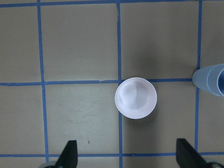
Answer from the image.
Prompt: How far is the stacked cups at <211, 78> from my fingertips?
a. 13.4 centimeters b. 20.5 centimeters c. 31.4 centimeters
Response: c. 31.4 centimeters

